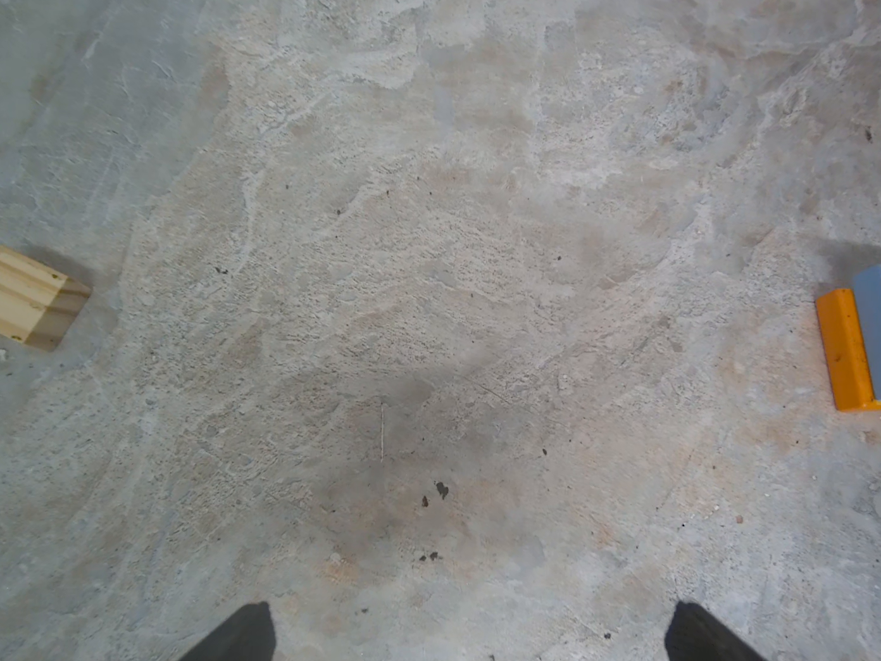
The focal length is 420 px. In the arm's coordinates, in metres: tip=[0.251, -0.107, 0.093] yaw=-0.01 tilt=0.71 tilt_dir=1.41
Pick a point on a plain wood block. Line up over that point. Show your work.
Plain wood block: at (22, 297)
Going straight down, the gripper lands at: (439, 562)
Gap right in the image ≈ -0.167 m
Gap up in the image ≈ 0.098 m
Image right, in the arm's axes = (cos(yaw), sin(yaw)) = (cos(-0.01), sin(-0.01)) = (1.000, -0.010)
Image up, in the arm's axes = (-sin(yaw), cos(yaw)) = (0.010, 1.000)
Move = gap right · image right + gap up · image up = -0.167 · (1.000, -0.010) + 0.098 · (0.010, 1.000) = (-0.166, 0.100) m
Target = tip + move = (0.251, -0.107) + (-0.166, 0.100) = (0.085, -0.007) m
Length of the move = √((-0.166)² + 0.100²) = 0.194 m
Lined up to begin with (within 0.02 m)? 0.194 ≥ 0.02, so no
